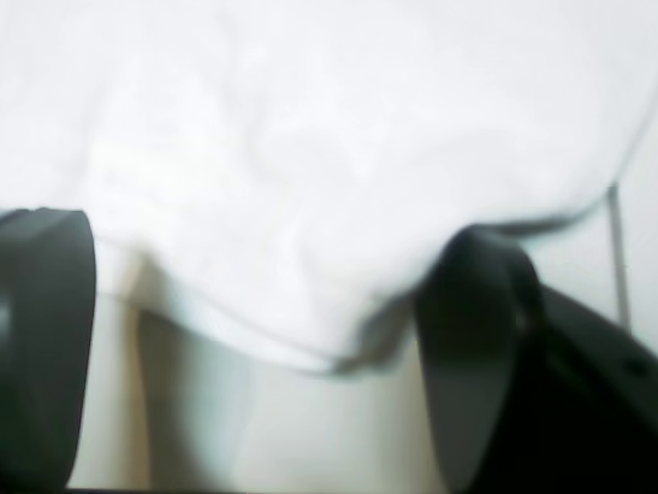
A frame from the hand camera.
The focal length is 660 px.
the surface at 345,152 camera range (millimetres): 127
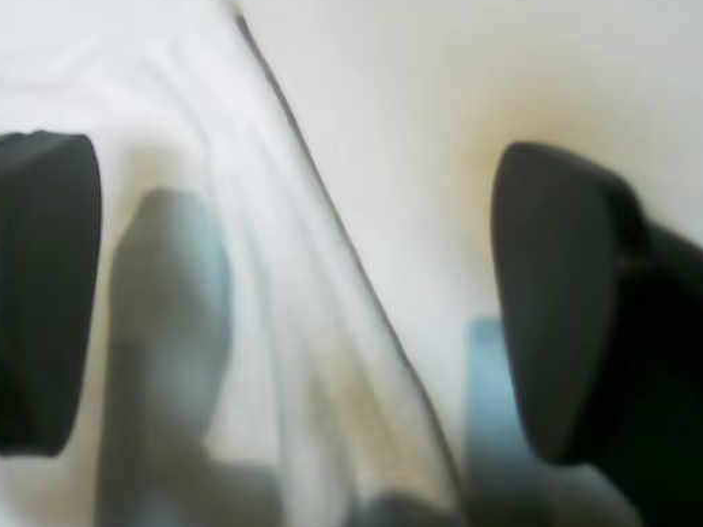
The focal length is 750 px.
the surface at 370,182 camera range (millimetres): 130
